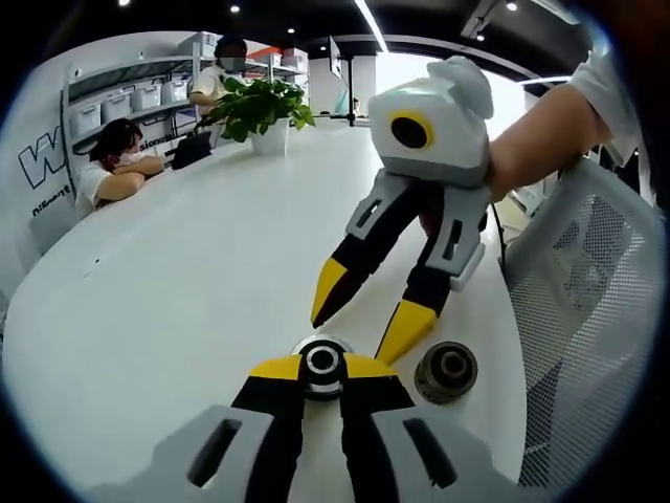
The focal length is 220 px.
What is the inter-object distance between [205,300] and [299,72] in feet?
15.05

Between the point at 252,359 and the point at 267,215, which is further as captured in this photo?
the point at 267,215

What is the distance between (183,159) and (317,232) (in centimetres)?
82.6

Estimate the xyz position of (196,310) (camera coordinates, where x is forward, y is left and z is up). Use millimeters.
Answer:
(175, 127, -51)

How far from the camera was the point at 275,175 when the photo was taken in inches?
18.87

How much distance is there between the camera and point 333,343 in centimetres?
13.3

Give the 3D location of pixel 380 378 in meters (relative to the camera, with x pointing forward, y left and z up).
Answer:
(0.081, -0.020, -0.051)

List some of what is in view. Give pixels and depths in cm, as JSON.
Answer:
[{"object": "wheel", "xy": [321, 357], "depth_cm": 12.4}]

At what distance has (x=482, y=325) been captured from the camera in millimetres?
156

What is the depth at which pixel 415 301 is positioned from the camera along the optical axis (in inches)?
4.44

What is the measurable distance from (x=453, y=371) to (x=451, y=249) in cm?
7.7

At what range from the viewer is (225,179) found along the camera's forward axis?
0.49 m

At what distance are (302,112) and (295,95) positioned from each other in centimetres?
8.0

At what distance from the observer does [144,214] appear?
37.9cm

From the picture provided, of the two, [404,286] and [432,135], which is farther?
[404,286]

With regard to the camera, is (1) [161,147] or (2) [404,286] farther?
(1) [161,147]

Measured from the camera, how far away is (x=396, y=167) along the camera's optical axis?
144 mm

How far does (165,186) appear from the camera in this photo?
1.782ft
